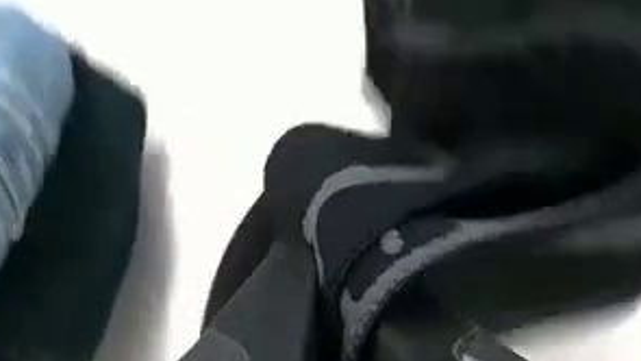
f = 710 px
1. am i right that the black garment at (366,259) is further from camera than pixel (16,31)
no
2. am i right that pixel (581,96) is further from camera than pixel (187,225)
no
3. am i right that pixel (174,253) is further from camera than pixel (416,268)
yes
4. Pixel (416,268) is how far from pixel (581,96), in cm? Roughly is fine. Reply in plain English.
The distance of pixel (581,96) from pixel (416,268) is about 5 cm.
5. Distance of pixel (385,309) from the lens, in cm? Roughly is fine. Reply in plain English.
Looking through the camera, pixel (385,309) is about 8 cm away.
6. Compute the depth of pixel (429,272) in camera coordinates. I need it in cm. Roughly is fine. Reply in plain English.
The camera is separated from pixel (429,272) by 9 cm.
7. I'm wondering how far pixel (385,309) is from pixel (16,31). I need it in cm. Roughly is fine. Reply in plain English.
Pixel (16,31) and pixel (385,309) sit about 32 cm from each other.
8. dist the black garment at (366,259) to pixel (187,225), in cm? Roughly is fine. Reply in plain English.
Measured in 3D, the distance from the black garment at (366,259) to pixel (187,225) is 35 cm.
